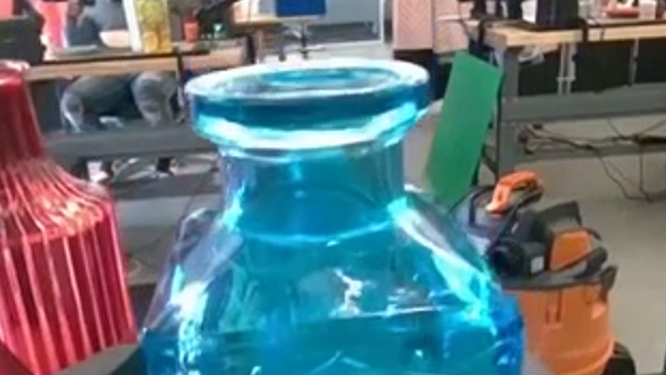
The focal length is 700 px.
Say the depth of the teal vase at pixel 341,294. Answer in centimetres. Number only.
11.2
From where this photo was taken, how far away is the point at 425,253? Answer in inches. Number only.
4.7
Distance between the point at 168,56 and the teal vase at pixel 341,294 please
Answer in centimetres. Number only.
280.0
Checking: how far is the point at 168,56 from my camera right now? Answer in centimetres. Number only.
278.6
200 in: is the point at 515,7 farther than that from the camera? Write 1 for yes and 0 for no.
0
